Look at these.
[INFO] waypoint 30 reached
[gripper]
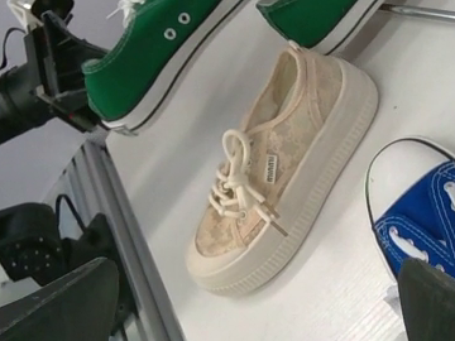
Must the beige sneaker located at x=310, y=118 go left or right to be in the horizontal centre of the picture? left
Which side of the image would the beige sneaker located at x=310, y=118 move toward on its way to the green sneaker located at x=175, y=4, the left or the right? left
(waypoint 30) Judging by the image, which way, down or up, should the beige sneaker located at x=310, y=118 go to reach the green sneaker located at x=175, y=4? up
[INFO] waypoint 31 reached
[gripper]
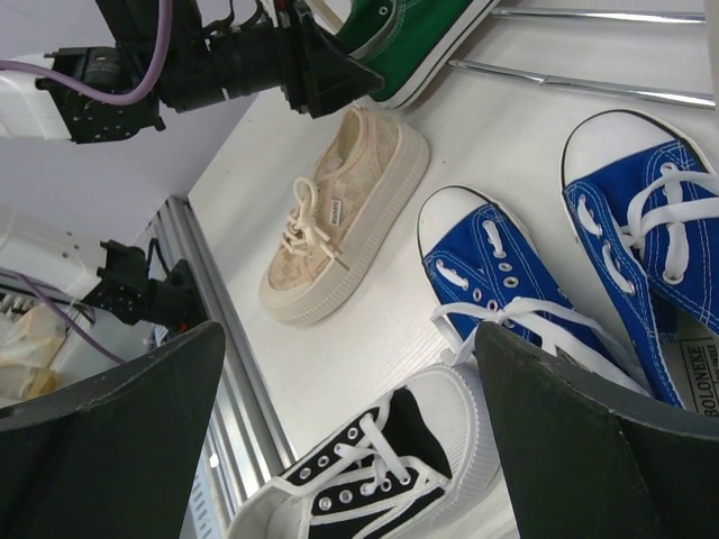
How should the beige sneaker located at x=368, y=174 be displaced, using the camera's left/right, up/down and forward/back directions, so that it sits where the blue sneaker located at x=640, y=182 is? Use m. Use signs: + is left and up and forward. [-0.171, -0.037, -0.147]
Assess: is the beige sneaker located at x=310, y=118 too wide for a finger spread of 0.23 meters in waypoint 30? no
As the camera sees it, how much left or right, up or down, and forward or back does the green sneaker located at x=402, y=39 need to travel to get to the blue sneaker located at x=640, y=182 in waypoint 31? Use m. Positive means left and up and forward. [-0.136, -0.175, -0.158]
